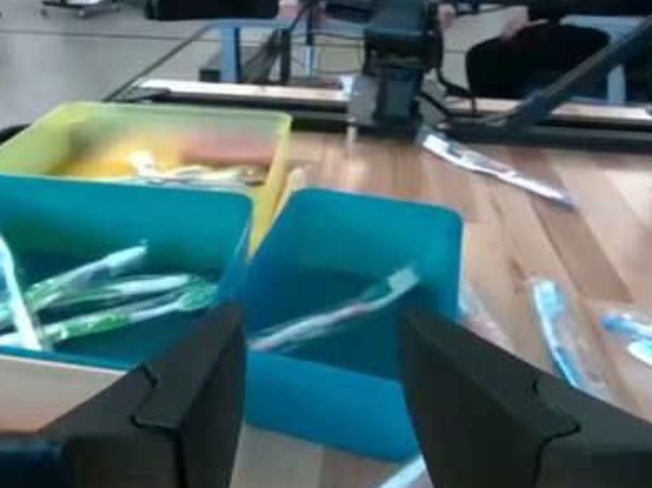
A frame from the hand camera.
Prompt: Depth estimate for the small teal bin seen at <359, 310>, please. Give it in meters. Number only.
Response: 0.372

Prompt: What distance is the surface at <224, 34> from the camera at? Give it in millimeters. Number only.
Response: 1636

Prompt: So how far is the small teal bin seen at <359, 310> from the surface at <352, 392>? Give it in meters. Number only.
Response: 0.107

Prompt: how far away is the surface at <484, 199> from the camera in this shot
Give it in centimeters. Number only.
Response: 56.3

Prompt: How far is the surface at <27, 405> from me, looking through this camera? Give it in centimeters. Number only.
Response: 26.1

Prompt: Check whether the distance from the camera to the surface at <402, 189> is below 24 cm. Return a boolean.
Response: false

